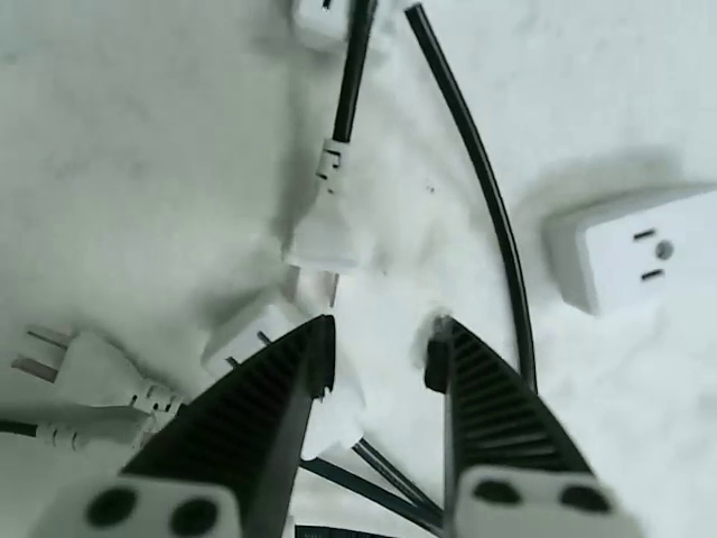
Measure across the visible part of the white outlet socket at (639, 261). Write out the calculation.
True size ≈ 3.5 cm
Edge pixels: (625, 193), (648, 300)
Size in the image = √((648 - 625)² + (300 - 193)²) = 109 px
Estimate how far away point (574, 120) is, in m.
0.158
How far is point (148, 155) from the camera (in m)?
0.156
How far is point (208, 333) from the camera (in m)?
0.166
